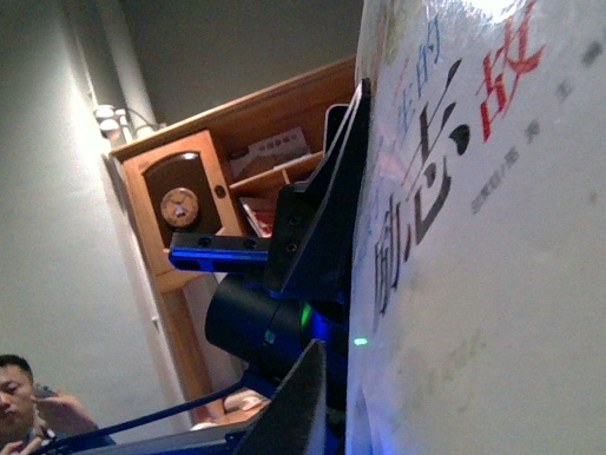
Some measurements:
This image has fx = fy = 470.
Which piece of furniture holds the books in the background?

A wooden cabinet with shelves

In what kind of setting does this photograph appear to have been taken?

An indoor room with plain walls

Estimate depth: pixel (531,24). Tell me briefly.

Roughly 7.4 cm.

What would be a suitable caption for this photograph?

Tilted close-up of a robotic gripper beside a white printed cover

